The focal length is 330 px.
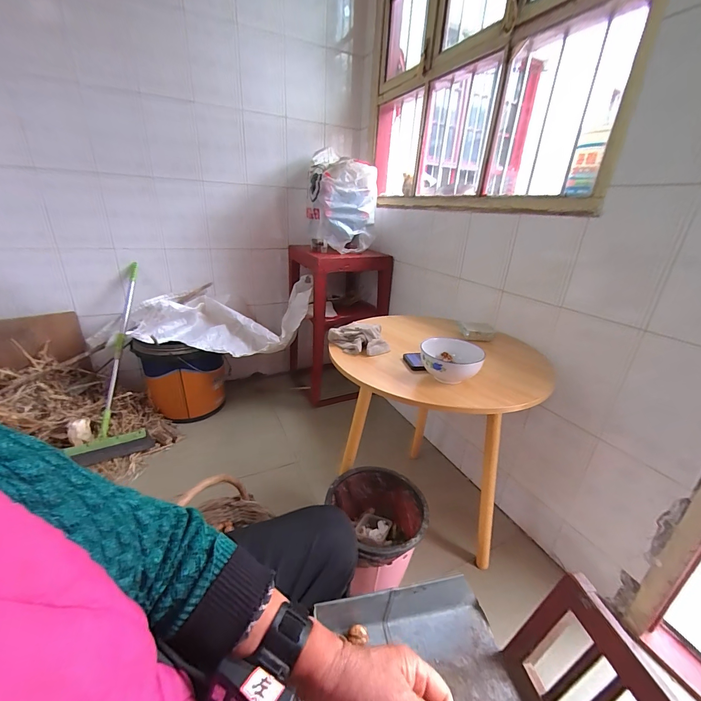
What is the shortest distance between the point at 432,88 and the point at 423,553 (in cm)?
186.6

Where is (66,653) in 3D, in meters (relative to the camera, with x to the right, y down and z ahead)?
(-0.124, 0.132, 0.144)

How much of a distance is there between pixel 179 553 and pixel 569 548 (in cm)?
113.7

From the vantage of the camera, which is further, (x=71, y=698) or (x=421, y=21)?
(x=421, y=21)

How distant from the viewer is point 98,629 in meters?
0.161

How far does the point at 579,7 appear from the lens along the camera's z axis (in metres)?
0.869

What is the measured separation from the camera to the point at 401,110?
176.5 centimetres

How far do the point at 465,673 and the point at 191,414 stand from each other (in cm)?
151.2

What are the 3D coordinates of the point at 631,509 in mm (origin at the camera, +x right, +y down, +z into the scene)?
(708, 400, 832)

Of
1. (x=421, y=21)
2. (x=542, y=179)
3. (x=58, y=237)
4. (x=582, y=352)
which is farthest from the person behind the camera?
(x=421, y=21)

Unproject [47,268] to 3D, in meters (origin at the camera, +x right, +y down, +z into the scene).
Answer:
(-1.351, -0.366, 1.475)

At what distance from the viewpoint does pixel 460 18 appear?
146.9 centimetres

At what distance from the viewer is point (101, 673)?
0.155m

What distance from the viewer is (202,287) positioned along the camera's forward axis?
1.742 metres

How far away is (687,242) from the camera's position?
67.3 centimetres

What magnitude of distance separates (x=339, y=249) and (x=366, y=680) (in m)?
1.533

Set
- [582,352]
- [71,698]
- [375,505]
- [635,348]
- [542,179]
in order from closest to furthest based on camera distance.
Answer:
[71,698] < [635,348] < [582,352] < [375,505] < [542,179]

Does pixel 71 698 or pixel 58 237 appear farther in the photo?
pixel 58 237

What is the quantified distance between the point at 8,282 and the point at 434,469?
204.0cm

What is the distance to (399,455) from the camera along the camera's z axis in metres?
1.476

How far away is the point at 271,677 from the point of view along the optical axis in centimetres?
28.2

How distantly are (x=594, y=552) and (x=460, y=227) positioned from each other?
1.130 m

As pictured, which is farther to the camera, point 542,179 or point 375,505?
point 542,179
